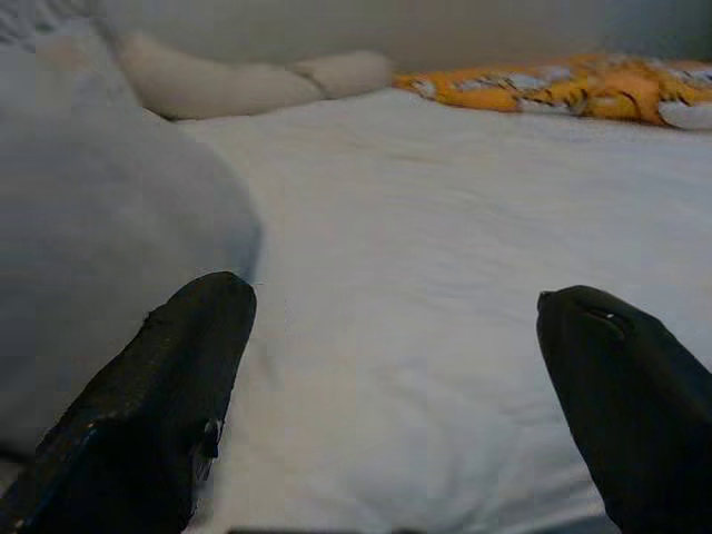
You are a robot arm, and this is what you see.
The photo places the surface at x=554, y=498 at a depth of 357 mm.
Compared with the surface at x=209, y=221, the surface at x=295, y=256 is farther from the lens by 178 mm.
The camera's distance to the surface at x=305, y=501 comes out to 326 mm.
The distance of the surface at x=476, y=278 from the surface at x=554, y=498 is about 231 mm.
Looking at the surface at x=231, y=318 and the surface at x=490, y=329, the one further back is the surface at x=490, y=329.
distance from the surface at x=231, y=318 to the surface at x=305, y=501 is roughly 283 mm
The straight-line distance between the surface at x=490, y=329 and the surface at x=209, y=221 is 279 mm.
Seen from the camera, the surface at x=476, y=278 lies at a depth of 513 mm.
